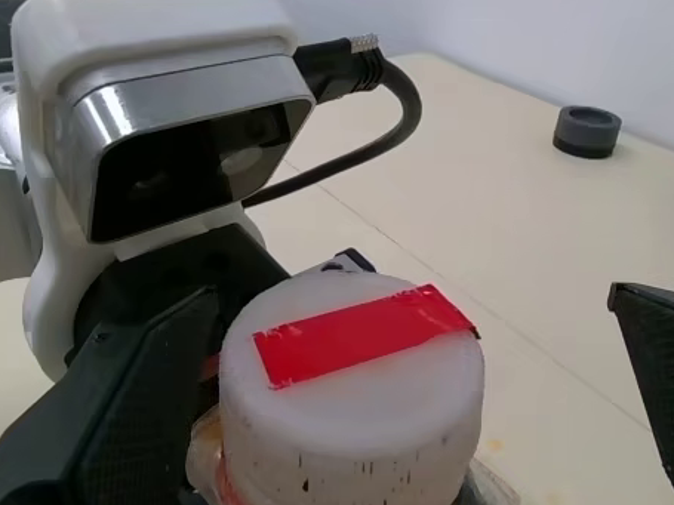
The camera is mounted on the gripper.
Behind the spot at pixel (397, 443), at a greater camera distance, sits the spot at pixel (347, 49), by five centimetres.
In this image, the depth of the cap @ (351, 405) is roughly eight centimetres.
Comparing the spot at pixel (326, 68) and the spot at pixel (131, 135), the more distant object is the spot at pixel (326, 68).
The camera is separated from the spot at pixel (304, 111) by eleven centimetres.
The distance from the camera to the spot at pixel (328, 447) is eight centimetres.
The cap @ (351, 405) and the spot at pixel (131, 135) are five centimetres apart.
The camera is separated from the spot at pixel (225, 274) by fourteen centimetres.
